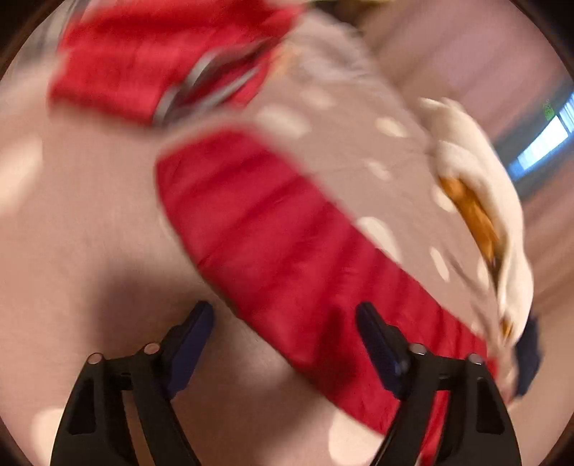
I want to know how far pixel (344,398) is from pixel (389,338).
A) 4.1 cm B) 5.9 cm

B

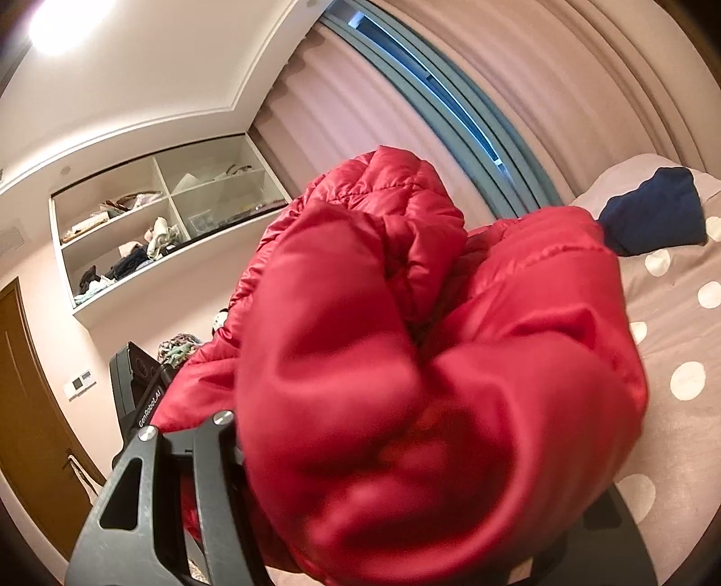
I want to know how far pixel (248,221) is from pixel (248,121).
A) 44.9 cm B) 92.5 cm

B

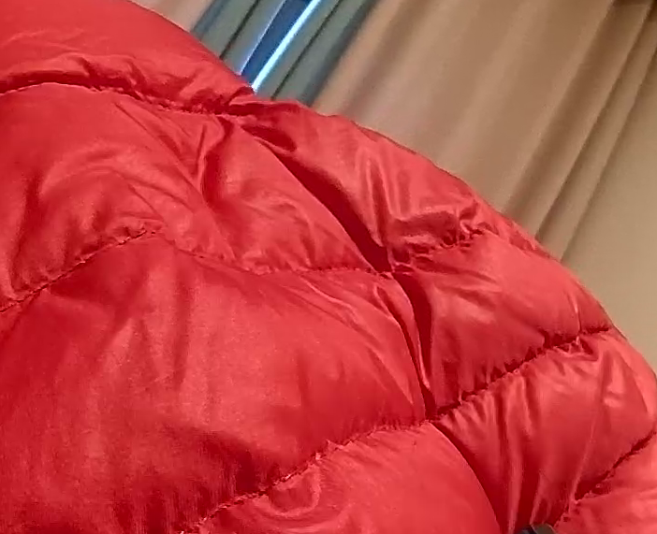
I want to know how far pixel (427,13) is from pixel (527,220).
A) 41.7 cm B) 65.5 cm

B

